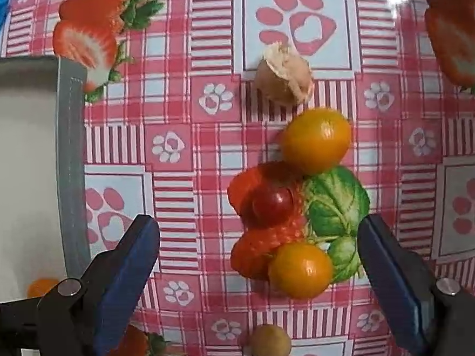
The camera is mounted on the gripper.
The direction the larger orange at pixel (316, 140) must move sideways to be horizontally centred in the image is left.
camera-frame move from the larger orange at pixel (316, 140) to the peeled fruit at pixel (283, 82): 0.6 inches to the left, 1.1 inches up and 0.0 inches forward
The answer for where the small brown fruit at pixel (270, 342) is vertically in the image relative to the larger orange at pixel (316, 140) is down.
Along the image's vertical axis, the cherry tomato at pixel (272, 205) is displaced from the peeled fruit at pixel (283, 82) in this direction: down.
